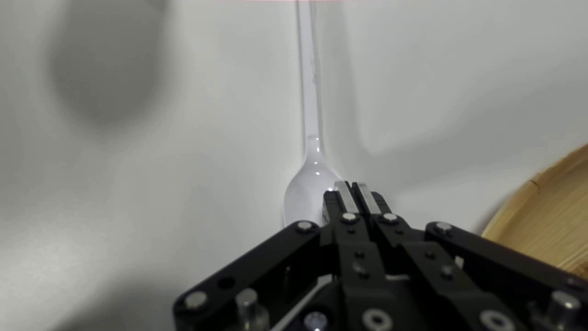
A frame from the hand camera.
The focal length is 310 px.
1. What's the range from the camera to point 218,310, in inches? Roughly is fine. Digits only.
3
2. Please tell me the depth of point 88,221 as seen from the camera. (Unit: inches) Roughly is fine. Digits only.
8
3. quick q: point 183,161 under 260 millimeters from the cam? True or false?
True.
